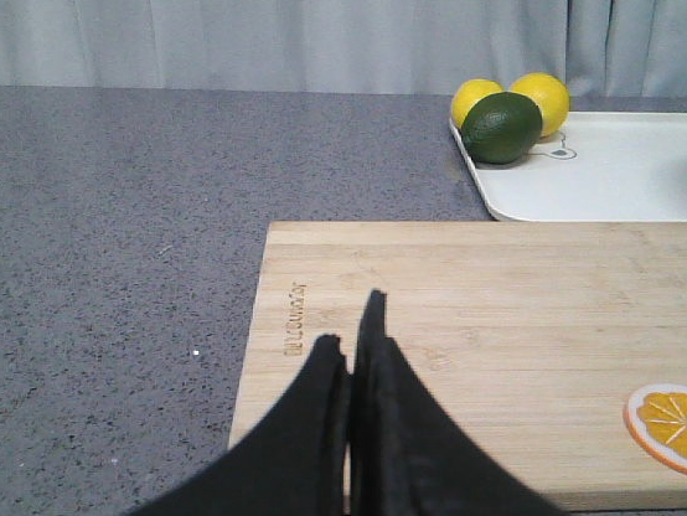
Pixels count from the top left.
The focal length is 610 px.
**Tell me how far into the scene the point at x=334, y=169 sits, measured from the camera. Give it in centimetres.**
58.9

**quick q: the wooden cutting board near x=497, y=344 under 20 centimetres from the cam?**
No.

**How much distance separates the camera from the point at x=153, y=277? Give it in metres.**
0.427

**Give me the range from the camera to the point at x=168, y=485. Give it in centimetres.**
28.4

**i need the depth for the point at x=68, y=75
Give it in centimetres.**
78.4

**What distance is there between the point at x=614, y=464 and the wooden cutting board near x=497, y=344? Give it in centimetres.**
8.9

